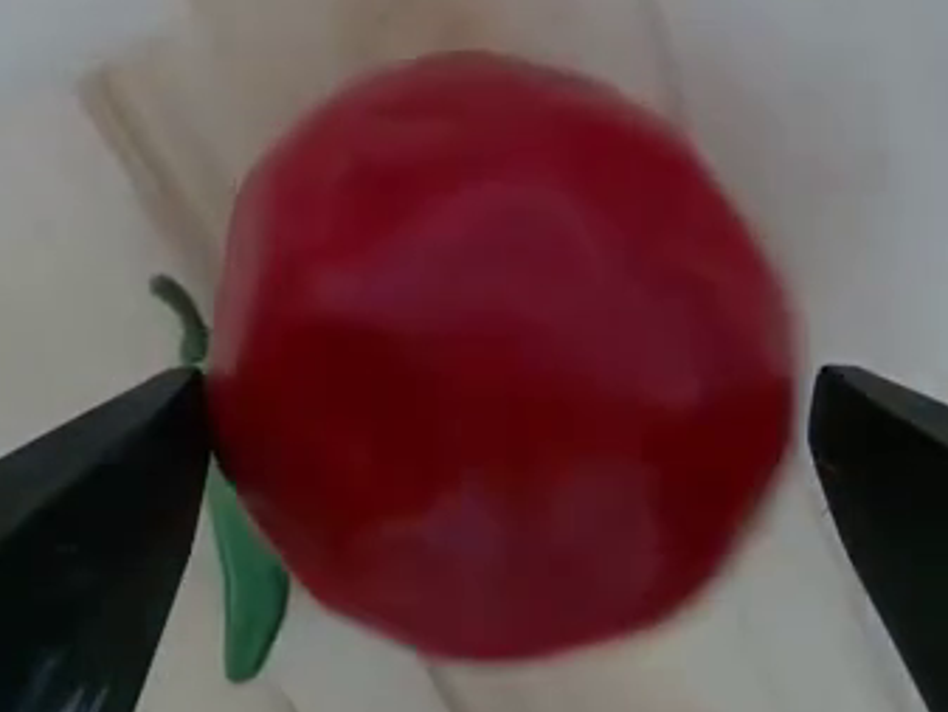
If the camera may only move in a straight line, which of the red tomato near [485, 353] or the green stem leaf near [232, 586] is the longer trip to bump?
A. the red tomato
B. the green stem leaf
B
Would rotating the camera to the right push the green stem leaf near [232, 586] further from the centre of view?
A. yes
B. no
A
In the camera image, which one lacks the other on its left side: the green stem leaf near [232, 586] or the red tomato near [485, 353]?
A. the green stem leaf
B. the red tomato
A
